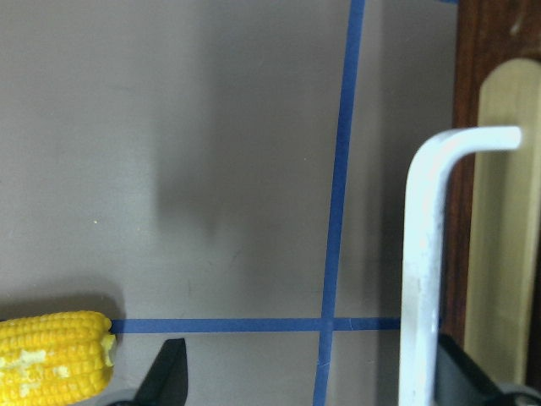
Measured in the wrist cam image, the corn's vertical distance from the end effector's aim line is 1.2 inches down.
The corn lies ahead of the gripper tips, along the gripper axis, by 1.8 inches.
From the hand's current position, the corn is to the left.
